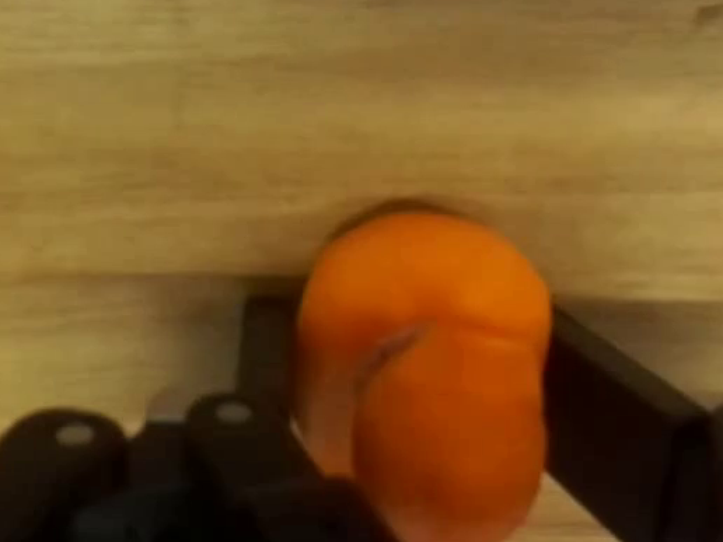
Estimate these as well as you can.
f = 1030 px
**Find the depth of pixel (97,311). Reply in plain English.**
Somewhere near 16.6 cm.

**Depth reading at pixel (698,390)? Reply in plain English.**
Maybe 17.7 cm.

**What's the distance to pixel (566,266) from the camera position? Reply in plain English.**
About 16.6 cm.

